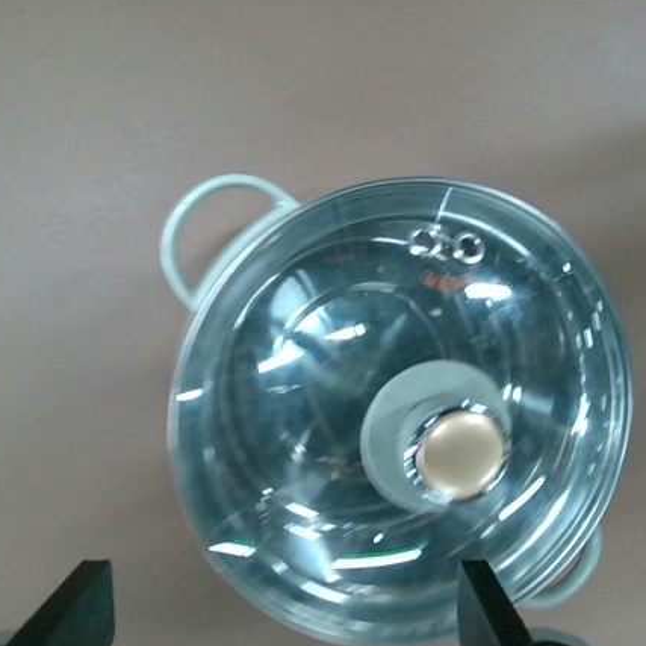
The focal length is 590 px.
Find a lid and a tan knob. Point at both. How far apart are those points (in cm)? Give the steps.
Lid: at (401, 394), depth ≈ 25.7 cm
Tan knob: at (462, 450), depth ≈ 23.9 cm
Difference in the image plane ≈ 3.1 cm
Depth difference = 25.7 - 23.9 = 1.8 cm
Distance = √(difference in the image plane² + depth difference²) = √(3.1² + 1.8²) = 3.6 cm
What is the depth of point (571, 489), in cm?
31.3
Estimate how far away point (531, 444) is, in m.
0.319
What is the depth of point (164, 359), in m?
0.397
